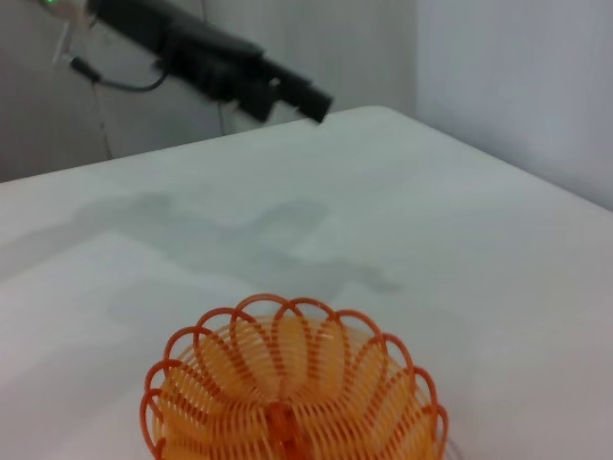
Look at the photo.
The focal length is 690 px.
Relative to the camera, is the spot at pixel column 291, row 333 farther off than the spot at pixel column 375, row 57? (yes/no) no
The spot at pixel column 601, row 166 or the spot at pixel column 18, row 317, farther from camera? spot at pixel column 601, row 166
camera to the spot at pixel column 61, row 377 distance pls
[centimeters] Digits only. 45.6
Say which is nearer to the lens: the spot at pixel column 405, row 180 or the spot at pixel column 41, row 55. spot at pixel column 405, row 180
